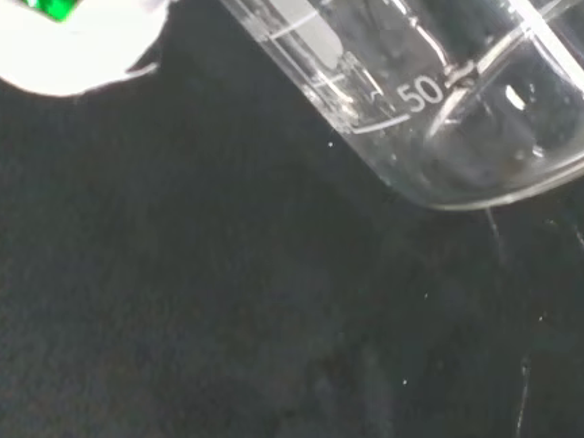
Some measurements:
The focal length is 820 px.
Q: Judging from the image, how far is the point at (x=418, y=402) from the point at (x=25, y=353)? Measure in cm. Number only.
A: 12.7
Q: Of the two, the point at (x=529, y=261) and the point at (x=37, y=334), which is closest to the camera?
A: point at (x=37, y=334)
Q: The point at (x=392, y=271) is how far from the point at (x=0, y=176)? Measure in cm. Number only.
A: 12.6
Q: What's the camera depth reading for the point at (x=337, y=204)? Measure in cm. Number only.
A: 26.6
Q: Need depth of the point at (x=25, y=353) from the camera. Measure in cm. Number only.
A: 24.6
